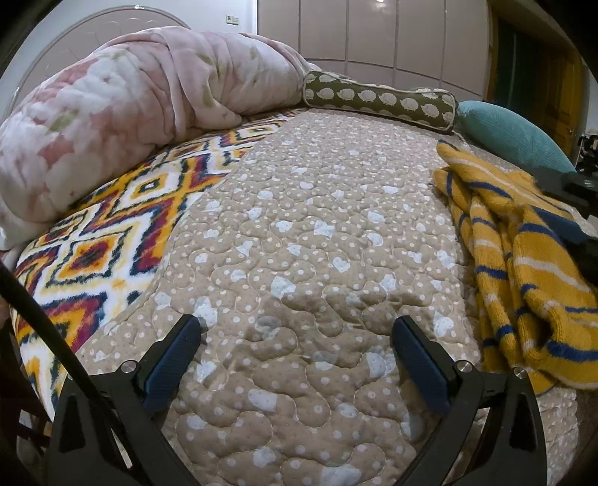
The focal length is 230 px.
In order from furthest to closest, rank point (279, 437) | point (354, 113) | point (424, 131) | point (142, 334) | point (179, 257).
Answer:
point (354, 113), point (424, 131), point (179, 257), point (142, 334), point (279, 437)

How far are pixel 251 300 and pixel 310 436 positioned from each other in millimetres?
73

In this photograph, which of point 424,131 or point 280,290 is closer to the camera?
point 280,290

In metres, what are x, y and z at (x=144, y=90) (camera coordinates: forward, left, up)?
(0.224, 0.231, 0.243)

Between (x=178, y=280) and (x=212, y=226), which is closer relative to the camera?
(x=178, y=280)

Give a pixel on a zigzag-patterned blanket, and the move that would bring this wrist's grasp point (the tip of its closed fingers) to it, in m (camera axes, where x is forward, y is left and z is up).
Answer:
(112, 232), offset (0.038, 0.178, 0.053)

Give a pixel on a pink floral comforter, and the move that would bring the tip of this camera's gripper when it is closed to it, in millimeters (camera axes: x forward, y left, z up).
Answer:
[131,97], offset (79, 240, 257)

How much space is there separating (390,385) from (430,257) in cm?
9.6

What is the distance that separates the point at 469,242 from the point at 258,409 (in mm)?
174

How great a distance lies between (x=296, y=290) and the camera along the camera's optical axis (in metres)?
0.121

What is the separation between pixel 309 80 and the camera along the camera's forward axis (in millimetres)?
475

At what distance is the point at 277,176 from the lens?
0.216 meters

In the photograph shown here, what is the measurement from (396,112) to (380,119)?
48 mm

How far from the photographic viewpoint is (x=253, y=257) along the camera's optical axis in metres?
0.139

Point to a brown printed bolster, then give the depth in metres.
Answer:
(378, 99), 0.439 metres

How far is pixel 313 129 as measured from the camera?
360 mm

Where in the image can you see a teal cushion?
(512,135)

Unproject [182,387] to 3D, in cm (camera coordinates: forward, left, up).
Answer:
(7.4, 4.7, -5.6)

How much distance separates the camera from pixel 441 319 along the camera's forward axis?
0.106 metres

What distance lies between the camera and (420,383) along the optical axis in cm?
7.0

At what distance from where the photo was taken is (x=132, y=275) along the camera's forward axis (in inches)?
5.17
